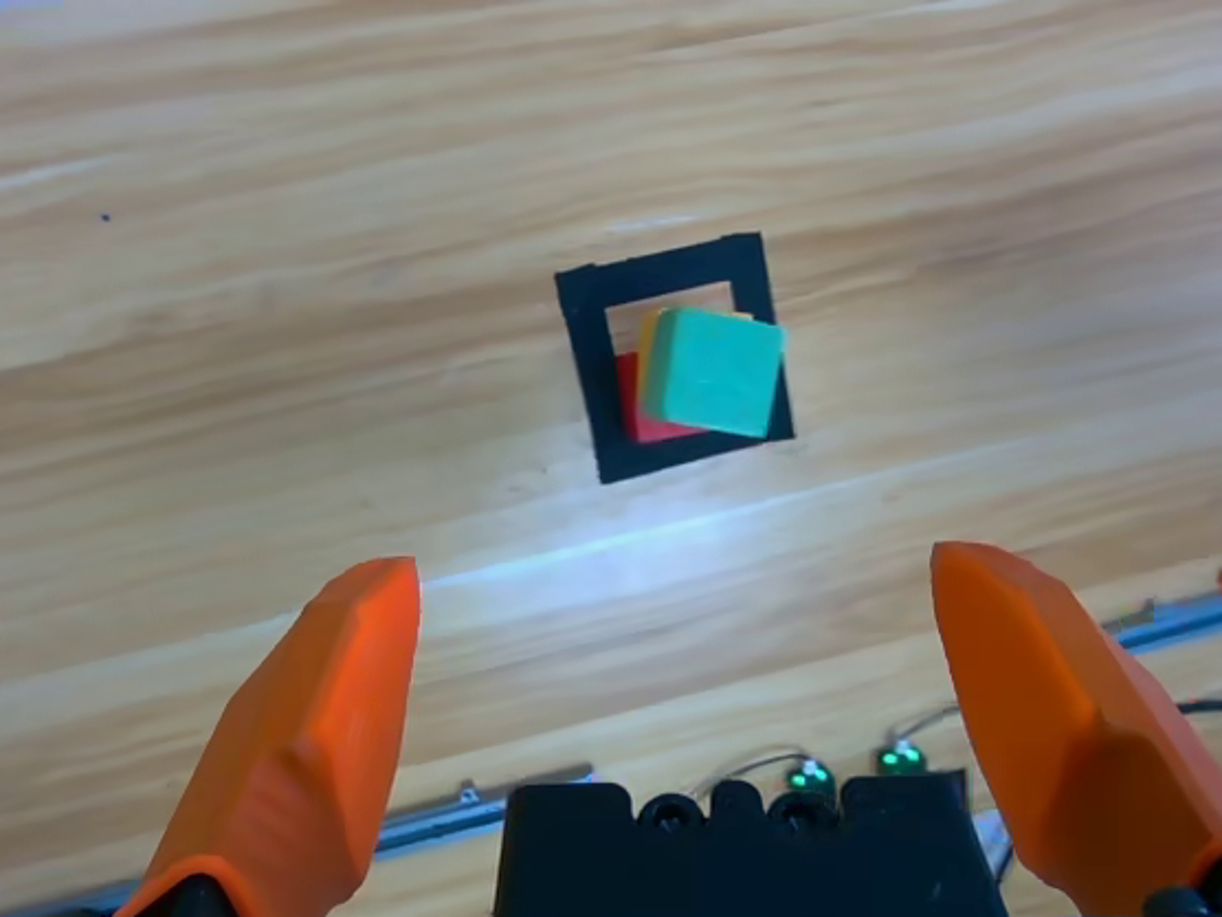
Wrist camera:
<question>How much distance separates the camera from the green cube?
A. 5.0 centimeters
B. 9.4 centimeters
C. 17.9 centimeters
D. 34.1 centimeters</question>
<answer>D</answer>
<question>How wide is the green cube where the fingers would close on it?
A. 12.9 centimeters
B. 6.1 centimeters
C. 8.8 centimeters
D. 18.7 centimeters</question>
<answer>B</answer>
